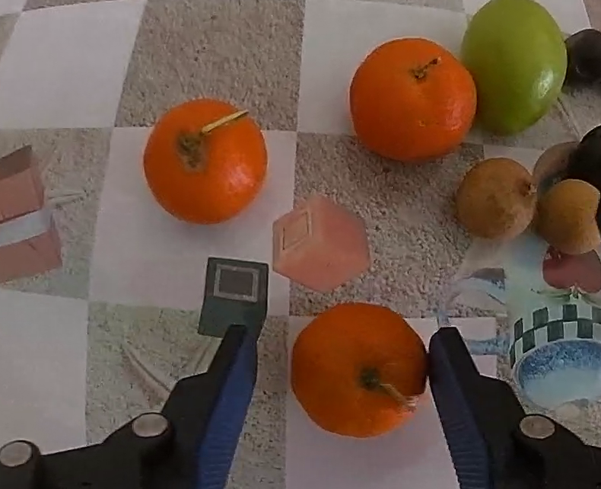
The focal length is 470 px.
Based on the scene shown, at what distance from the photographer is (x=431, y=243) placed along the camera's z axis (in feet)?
0.481

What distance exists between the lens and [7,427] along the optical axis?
0.434 feet

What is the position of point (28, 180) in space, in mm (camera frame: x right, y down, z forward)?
(-101, -22, 150)

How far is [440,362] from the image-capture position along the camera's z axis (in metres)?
0.104

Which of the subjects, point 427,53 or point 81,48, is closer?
point 427,53

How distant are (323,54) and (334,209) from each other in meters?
0.060

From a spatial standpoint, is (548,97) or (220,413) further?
(548,97)

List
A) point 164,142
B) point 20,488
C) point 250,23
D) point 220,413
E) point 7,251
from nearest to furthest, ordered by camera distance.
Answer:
point 20,488
point 220,413
point 164,142
point 7,251
point 250,23

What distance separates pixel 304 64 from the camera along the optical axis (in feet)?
0.528

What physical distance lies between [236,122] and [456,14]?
109 millimetres

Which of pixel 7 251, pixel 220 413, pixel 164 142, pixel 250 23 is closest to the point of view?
pixel 220 413

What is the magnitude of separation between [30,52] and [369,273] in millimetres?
164

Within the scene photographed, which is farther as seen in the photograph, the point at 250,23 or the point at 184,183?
the point at 250,23

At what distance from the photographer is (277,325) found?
14.1cm

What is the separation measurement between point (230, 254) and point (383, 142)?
2.29 inches

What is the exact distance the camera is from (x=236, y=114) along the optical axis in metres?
0.120

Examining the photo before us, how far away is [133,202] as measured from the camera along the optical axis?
0.489 feet

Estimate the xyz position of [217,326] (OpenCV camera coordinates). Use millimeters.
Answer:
(-26, 25, 140)

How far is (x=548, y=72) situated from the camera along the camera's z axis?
0.129 meters

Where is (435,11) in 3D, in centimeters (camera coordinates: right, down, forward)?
(5.4, -9.4, 16.8)

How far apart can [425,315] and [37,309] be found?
0.422 feet

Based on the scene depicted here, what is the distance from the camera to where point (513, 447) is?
7.0 cm

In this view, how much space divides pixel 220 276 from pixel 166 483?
0.267ft
